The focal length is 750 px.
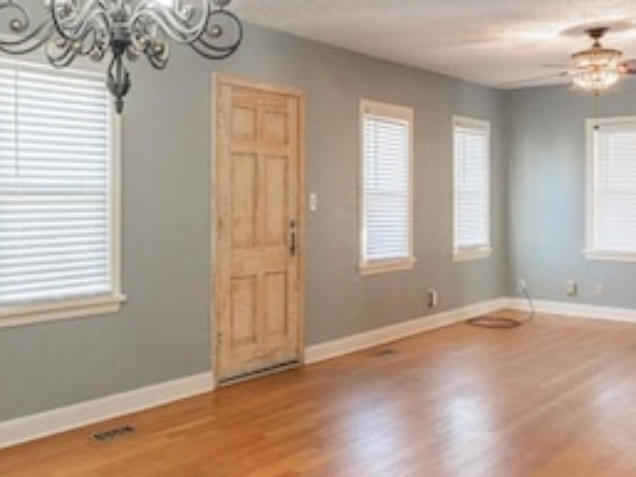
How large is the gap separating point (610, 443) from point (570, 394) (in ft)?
3.52

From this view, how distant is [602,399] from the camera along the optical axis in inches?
222

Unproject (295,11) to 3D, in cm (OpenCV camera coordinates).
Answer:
(-17, -158, 525)

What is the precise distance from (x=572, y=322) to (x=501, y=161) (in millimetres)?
1936

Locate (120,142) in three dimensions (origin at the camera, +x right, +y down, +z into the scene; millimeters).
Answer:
(-1215, -592, 4466)

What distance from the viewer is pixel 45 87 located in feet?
13.0

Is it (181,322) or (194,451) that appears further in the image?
(181,322)

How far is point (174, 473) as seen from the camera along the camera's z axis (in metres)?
3.72

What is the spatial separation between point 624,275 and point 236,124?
5.23 metres

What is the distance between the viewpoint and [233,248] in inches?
217

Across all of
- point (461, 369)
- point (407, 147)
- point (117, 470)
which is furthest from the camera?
point (407, 147)

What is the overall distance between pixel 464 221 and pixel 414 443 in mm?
4532

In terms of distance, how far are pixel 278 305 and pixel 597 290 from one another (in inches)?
176

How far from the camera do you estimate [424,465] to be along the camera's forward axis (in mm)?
4116

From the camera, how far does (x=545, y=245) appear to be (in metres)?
9.40

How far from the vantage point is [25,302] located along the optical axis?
3.92 meters

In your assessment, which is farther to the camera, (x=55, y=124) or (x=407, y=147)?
(x=407, y=147)

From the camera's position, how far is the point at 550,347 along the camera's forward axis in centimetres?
739

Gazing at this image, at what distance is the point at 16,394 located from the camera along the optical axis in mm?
3889

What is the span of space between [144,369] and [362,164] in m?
3.04

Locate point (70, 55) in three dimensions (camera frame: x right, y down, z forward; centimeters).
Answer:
(-82, -61, 236)

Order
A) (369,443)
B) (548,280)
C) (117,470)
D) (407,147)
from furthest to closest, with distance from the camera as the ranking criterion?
(548,280) → (407,147) → (369,443) → (117,470)

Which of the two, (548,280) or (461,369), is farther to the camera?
(548,280)
